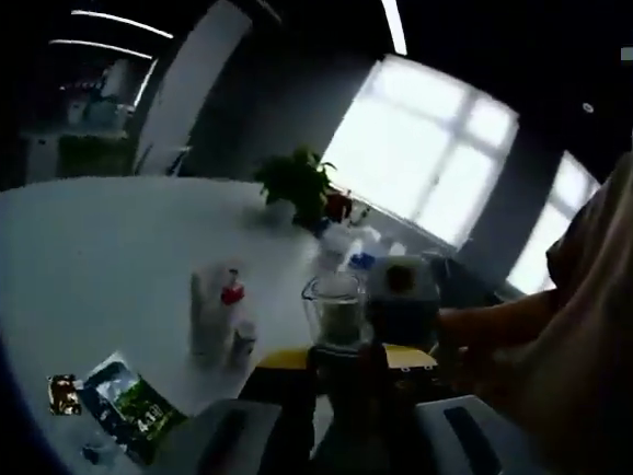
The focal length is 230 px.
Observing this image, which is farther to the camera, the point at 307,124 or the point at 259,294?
the point at 307,124

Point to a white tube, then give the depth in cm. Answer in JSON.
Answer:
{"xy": [205, 312], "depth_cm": 26.6}

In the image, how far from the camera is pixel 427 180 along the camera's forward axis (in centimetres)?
212.8

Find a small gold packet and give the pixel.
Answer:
(65, 393)

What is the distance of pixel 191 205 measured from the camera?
0.85 metres

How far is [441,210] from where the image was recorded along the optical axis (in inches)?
82.69

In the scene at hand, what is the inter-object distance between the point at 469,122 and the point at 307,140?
6.071 feet

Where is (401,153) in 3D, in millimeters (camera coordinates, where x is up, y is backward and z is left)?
(889, -2203, -871)

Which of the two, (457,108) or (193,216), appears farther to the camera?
(457,108)

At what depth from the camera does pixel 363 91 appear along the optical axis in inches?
88.83

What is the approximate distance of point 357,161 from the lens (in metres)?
2.38

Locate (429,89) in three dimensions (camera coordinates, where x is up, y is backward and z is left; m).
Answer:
(1.696, -1.981, -1.216)

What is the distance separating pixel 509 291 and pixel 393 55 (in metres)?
3.07

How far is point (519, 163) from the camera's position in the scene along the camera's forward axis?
1.67 meters

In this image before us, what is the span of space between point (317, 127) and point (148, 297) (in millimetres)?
2535

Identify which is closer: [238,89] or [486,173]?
[486,173]

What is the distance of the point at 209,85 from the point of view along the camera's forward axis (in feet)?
7.14

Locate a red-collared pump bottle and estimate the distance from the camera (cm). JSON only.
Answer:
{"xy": [232, 308], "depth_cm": 31.7}

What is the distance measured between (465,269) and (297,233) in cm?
115.1

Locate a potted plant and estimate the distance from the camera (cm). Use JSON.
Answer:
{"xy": [295, 186], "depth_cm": 99.1}

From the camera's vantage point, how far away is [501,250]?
1.84 meters
